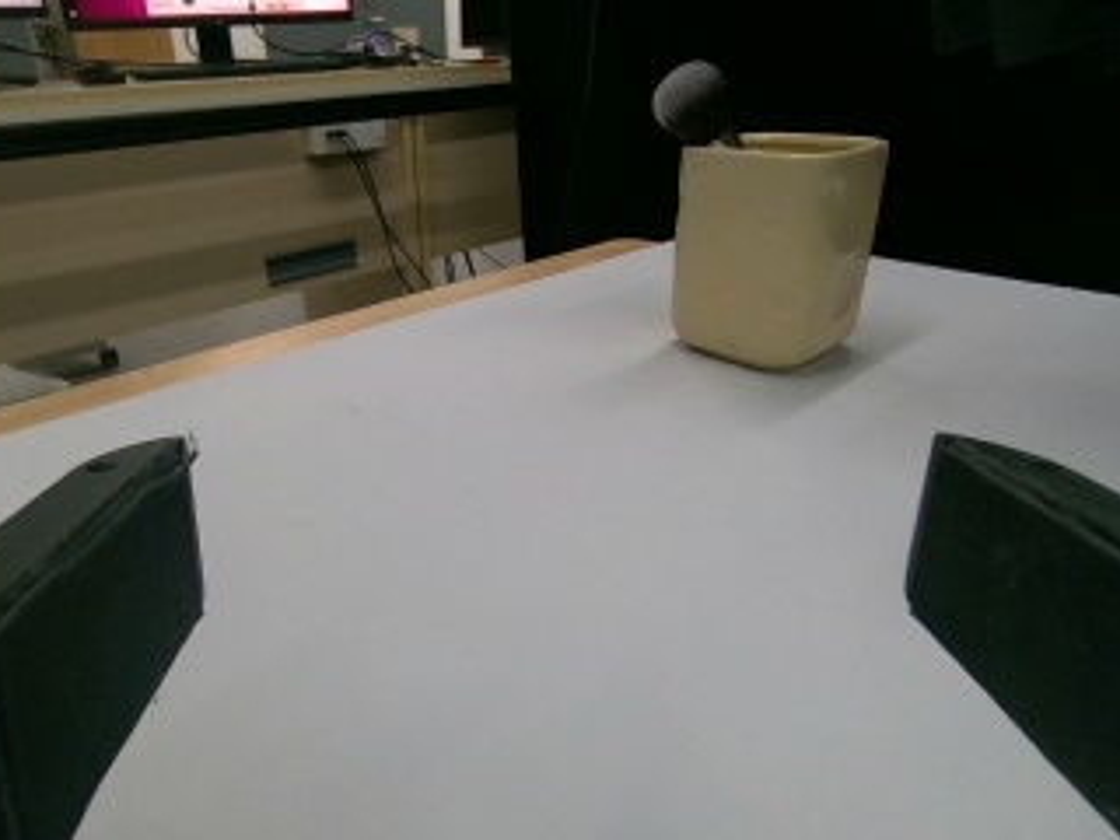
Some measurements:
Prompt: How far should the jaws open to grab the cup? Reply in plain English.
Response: The physical width of the cup comes out to 9.9 cm.

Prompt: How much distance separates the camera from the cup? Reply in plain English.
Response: The distance between the camera and the cup comes out to 35.5 cm.

